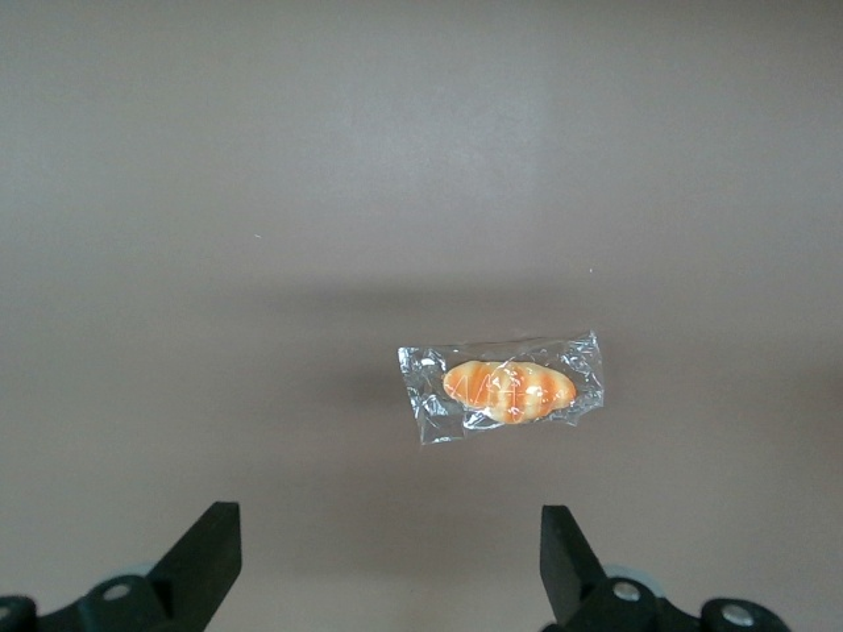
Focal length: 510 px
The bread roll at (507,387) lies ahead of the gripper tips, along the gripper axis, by 33.0 cm.
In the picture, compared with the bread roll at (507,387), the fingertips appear lower.
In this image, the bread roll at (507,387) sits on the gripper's right.
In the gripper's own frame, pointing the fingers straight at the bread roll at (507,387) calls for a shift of 9.5 cm to the right and 6.6 cm down.
